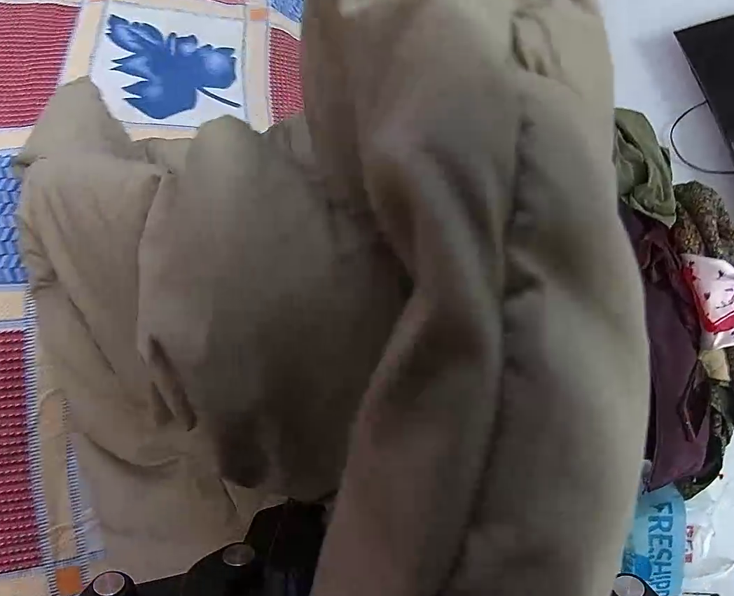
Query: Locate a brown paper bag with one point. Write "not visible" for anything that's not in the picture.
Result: not visible
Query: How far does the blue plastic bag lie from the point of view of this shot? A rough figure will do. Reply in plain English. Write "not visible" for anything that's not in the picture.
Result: The distance between the lens and the blue plastic bag is 645 millimeters.
